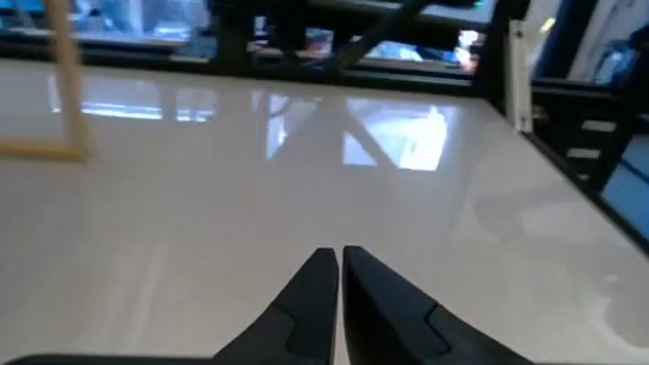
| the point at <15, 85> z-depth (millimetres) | 499 |
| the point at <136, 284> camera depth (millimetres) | 266 |
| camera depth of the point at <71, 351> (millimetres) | 219 |
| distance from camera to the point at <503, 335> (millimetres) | 279 |
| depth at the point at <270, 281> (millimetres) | 287 |
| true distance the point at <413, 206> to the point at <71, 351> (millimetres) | 275 |
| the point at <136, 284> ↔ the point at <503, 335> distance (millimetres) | 226 |
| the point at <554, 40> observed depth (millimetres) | 1947 |
